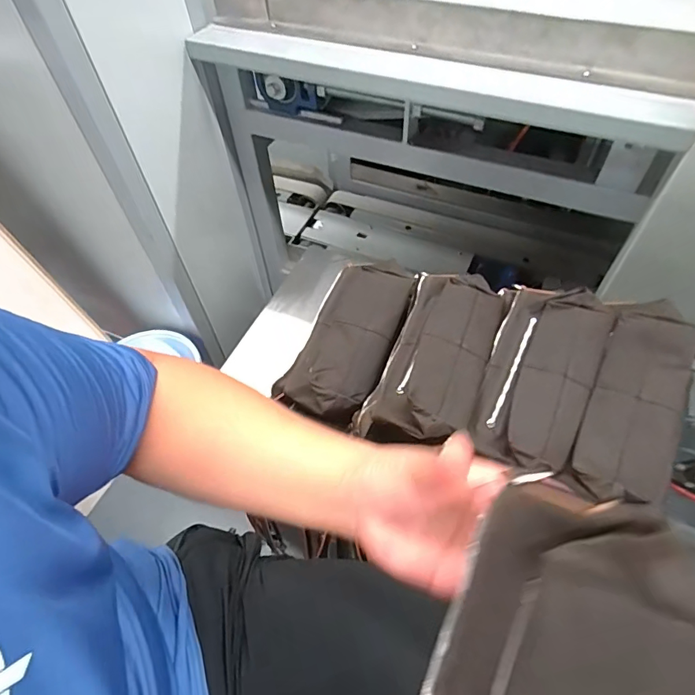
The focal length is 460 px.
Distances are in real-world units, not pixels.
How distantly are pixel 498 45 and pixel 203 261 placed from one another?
79.7 cm

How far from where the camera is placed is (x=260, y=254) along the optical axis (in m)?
1.16

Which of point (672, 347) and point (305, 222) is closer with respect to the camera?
point (672, 347)

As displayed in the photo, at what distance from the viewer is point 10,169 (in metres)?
1.04

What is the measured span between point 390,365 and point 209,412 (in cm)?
29.1

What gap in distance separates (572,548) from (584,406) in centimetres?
35.8

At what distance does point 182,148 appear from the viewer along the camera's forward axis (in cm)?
100.6

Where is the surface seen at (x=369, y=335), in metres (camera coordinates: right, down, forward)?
(0.029, -0.016, 0.621)

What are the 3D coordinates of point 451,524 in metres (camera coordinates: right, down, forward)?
(0.067, 0.113, 0.291)

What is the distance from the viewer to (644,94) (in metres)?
0.61

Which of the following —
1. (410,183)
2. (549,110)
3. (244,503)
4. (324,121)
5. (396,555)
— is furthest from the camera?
(410,183)

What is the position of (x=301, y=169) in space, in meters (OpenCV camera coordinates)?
(-0.150, -0.581, 1.487)

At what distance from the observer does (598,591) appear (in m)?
0.19

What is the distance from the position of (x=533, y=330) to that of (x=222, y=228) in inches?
32.01

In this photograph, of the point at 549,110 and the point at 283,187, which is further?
the point at 283,187

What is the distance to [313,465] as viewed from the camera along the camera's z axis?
0.33m

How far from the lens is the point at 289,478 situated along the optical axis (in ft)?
1.09

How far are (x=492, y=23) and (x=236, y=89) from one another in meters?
0.46

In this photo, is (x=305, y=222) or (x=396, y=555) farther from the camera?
(x=305, y=222)

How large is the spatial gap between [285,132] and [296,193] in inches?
22.79

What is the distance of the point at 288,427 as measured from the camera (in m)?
0.36

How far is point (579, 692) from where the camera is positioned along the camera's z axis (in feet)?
0.63

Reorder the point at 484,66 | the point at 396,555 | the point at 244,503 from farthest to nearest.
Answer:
the point at 484,66 > the point at 244,503 > the point at 396,555
